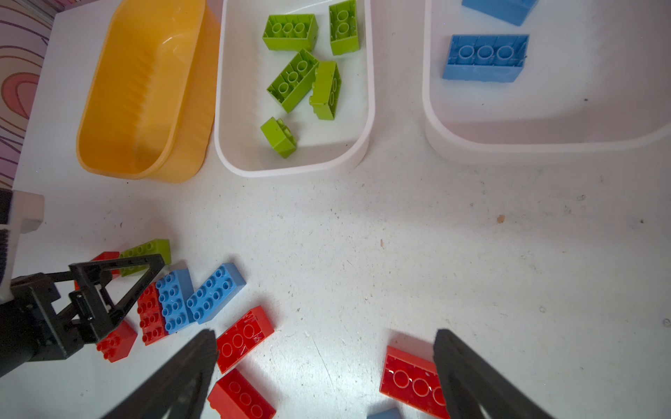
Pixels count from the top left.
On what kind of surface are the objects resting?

A white tabletop

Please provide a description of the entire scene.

Three open plastic bins stand along the top of a pale work surface: an empty yellow-orange one, a white one holding green bricks, and another white one holding blue bricks. Loose red, blue and green bricks lie toward the bottom and left. A black gripper is at the left among the bricks, and two dark gripper fingers extend into view from the bottom edge.

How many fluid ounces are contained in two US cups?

16 US fluid ounces

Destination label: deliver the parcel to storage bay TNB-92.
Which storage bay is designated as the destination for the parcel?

TNB-92

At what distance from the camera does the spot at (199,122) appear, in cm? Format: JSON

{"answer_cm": 29.7}

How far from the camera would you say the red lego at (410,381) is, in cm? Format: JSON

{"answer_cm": 20.1}

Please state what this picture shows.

The picture shows colored toy building bricks, some loose and some sorted into open plastic bins, with black gripper parts visible at the edges.

